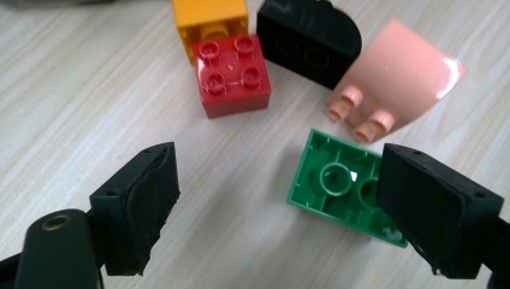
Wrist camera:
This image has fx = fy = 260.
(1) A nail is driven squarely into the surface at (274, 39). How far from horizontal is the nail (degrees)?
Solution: 0
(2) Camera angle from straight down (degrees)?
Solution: 14
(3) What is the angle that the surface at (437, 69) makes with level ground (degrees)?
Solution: 15
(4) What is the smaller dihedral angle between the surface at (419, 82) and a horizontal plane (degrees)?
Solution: 39
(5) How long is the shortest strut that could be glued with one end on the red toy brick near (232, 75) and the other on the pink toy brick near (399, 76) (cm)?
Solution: 3
